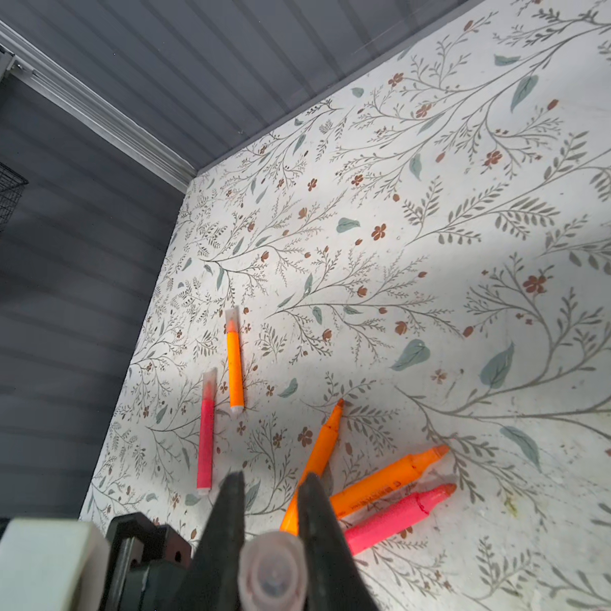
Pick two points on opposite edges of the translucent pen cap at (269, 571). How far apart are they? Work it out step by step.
True span: about 1.2 cm
Endpoints: (239, 571), (306, 571)
Span in the image = 306 - 239 = 67 px
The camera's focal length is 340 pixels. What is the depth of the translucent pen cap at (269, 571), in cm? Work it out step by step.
Distance = focal length * true span / span in the image = 340 * 1.2 / 67 = 6.1 cm
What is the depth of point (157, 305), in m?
0.663
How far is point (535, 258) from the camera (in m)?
0.239
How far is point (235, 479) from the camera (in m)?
0.086
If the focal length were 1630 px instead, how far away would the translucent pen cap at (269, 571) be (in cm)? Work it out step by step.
Distance = focal length * true span / span in the image = 1630 * 1.2 / 67 = 29.2 cm
